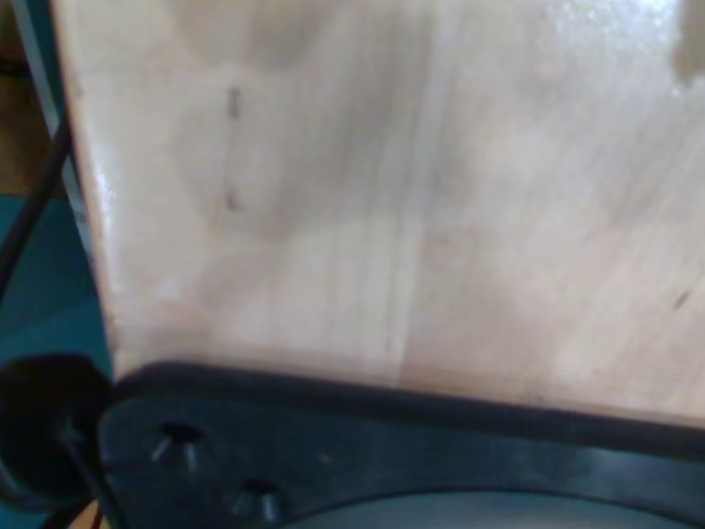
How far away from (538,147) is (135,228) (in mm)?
53

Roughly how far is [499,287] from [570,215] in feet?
0.048

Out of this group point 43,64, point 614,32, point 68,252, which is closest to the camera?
point 614,32

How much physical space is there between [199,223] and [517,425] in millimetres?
56

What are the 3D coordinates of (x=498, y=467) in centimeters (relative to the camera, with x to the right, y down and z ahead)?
(2.2, 3.1, 14.1)

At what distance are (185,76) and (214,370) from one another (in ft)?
0.164

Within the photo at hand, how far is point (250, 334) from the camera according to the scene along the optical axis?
0.134m

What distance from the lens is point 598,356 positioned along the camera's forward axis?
13.1cm

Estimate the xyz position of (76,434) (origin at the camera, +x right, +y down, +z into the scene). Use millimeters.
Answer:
(-44, 27, 149)

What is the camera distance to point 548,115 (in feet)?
0.345

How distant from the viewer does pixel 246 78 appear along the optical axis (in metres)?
0.106

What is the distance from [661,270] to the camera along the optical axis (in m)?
0.119

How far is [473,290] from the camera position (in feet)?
0.407

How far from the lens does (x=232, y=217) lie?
120 mm

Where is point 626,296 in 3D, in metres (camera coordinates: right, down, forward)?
(0.037, 0.004, 0.122)

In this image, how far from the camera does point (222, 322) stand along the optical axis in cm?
13.3

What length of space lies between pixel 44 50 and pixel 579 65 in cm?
90.6

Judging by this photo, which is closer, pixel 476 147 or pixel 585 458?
pixel 476 147

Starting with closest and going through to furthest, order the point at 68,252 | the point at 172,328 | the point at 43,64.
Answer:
the point at 172,328 < the point at 43,64 < the point at 68,252

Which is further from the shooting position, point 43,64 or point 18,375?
point 43,64

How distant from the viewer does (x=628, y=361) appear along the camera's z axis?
0.428 ft

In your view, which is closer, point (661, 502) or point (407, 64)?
point (407, 64)
